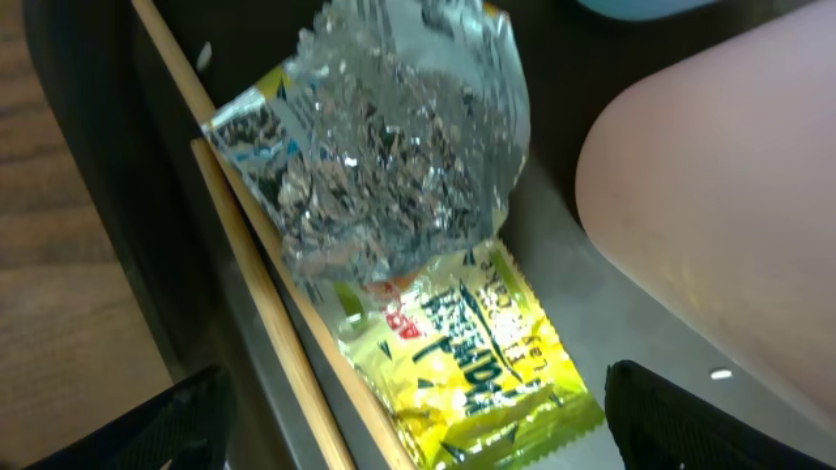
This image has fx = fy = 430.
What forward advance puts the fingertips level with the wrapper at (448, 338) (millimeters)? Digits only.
23

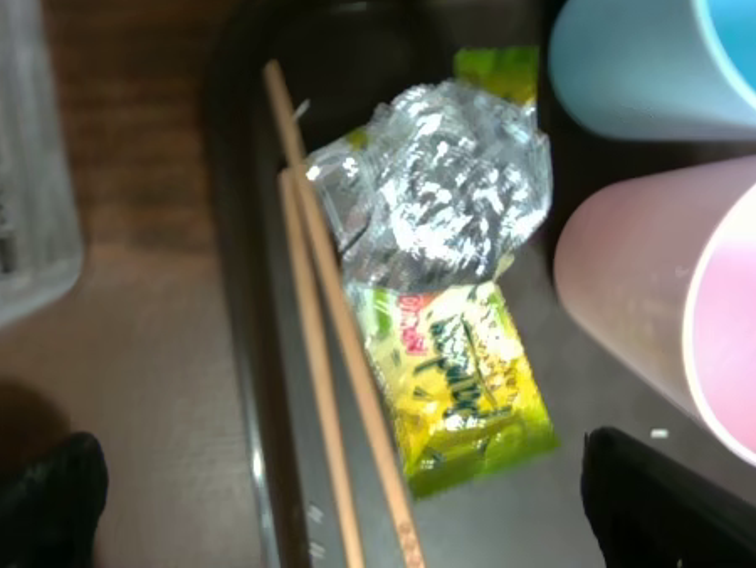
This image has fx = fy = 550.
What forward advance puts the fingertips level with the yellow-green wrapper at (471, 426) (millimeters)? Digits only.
77

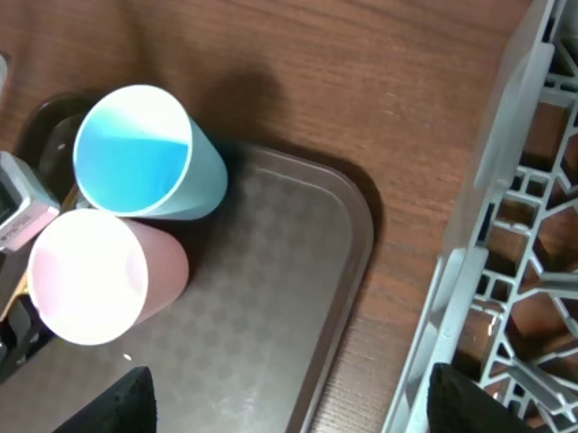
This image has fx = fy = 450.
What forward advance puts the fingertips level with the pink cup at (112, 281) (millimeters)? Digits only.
177

